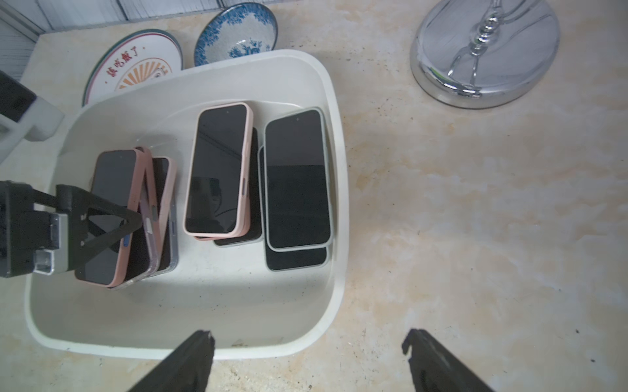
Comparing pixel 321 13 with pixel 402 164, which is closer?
pixel 402 164

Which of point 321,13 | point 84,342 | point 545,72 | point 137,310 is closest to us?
point 84,342

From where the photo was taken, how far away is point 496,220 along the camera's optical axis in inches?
8.70

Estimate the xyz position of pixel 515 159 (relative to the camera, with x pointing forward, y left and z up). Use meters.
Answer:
(0.229, -0.214, 0.044)

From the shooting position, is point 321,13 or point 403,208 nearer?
point 403,208

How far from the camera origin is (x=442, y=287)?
218 mm

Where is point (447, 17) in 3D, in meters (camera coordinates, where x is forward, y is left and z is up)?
(0.268, -0.168, 0.213)

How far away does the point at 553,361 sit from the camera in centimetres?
18.9

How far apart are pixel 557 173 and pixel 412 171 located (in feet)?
0.438

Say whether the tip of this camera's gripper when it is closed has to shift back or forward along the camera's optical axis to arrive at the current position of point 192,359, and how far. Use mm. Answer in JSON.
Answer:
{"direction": "back", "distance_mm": 19}

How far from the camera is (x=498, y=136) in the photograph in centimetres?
23.7

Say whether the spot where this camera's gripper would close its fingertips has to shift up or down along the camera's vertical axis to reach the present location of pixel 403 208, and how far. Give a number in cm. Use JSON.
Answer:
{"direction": "up", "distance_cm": 4.7}

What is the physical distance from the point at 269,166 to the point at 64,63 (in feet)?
1.789

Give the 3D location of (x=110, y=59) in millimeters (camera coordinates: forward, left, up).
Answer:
(386, 350, 239)

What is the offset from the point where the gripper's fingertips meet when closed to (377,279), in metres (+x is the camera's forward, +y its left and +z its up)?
(0.137, -0.071, -0.023)

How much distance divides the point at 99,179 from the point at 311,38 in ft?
1.078

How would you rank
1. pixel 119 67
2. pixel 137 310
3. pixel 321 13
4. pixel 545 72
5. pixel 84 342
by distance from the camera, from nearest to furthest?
pixel 84 342 < pixel 545 72 < pixel 137 310 < pixel 321 13 < pixel 119 67

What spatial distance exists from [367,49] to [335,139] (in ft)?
0.626

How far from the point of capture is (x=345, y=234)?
0.174 metres

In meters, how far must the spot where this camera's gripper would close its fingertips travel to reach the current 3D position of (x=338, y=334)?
0.157

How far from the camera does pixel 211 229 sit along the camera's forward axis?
24.1cm

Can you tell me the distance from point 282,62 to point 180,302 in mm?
289

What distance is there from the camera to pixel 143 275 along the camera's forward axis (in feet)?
0.845

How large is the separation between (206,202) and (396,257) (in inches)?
8.55

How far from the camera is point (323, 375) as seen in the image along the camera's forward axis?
8.86 inches

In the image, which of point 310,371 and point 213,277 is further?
point 213,277

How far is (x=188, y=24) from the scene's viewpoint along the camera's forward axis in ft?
1.259
